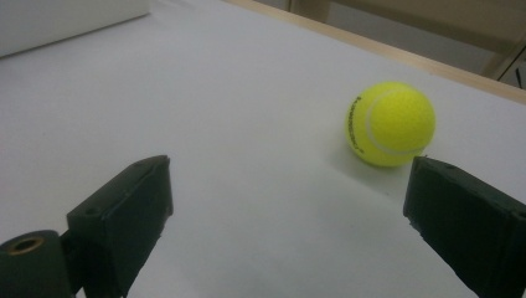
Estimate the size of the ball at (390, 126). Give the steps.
Actual span ≈ 6.6 cm
Opposite edges: (388, 167), (394, 82)
Apparent span = √((394 − 388)² + (167 − 82)²) = 85 px
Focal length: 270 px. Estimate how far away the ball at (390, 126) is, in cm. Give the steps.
Distance from the camera = focal length × actual span / apparent span = 270 × 6.6 / 85 = 21.0 cm
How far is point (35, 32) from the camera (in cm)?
30.9
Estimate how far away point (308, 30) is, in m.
0.415
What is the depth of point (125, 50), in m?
0.334
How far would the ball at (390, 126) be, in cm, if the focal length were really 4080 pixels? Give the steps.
Distance from the camera = focal length × actual span / apparent span = 4080 × 6.6 / 85 = 316.8 cm
